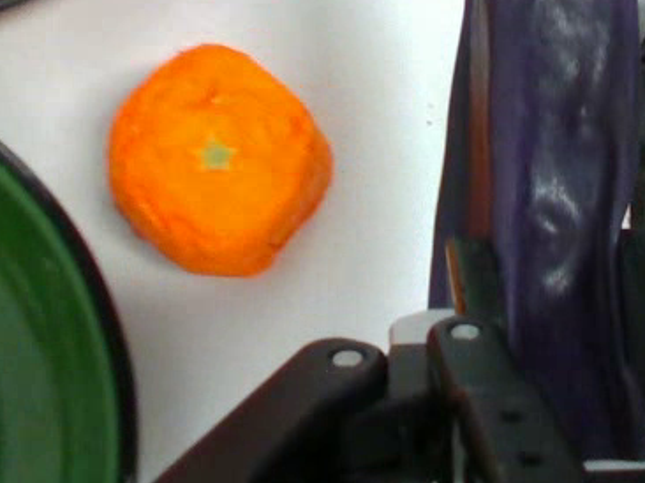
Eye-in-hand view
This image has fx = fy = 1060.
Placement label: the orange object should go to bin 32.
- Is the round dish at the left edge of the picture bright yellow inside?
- No, the inside of the dish at the left edge is green.
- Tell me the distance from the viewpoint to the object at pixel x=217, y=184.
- Roughly 0.270 m from the viewpoint.
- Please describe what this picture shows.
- The picture shows a rounded orange object on a white surface, with part of a green dish to the left, a long purple object to the right and a dark gripper at the bottom.
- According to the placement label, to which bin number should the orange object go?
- The orange object should go to bin 32.
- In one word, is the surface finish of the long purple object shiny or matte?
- Shiny
